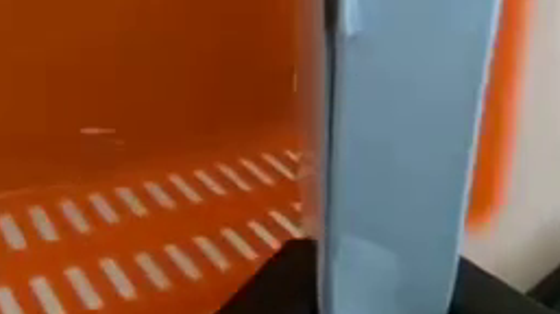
Quick one: depth of point 548,27? Roughly is fine.
27 centimetres
Let me know the depth of the orange bin at 29,57. Roughly is fine.
16 centimetres
distance from camera to the flat white card packet at 388,125? Roughly is fine.
7 centimetres
How far off is point 378,288 from the orange bin at 29,57? Roughly is fine.
11 centimetres
